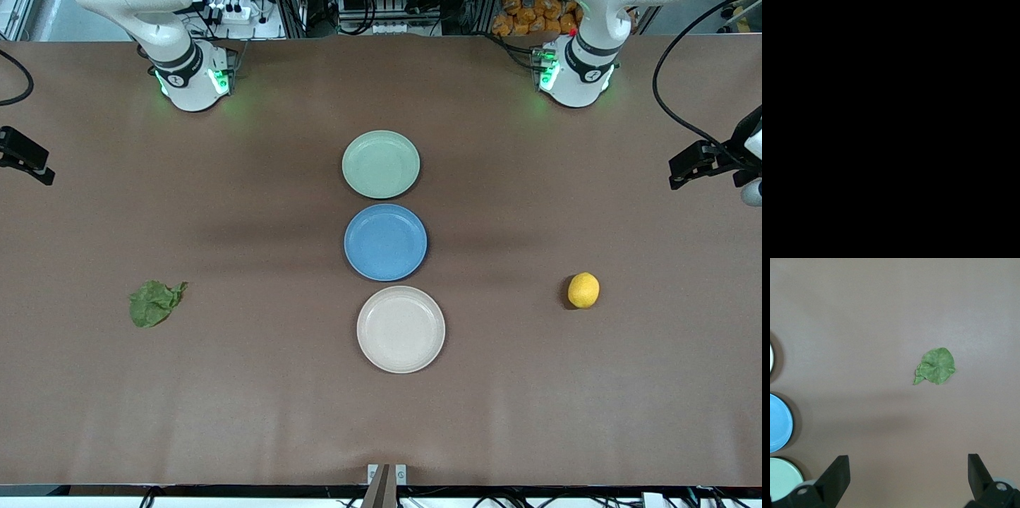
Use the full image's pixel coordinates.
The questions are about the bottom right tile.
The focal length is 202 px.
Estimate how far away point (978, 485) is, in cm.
12.1
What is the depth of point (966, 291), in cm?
59.3
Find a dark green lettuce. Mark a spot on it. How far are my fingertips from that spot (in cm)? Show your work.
Where the fingertips would meet: pixel (909, 457), depth ≈ 16.4 cm
Dark green lettuce: pixel (935, 366), depth ≈ 61.5 cm
Forward = object depth - fingertip depth = 61.5 - 16.4 = 45.1 cm
Right of the fingertips ≈ 5.1 cm
Down from the fingertips ≈ -11.2 cm
Distance = √(forward² + right² + down²) = √(45.1² + 5.1² + (-11.2)²) = 46.7 cm
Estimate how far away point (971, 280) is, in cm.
59.0
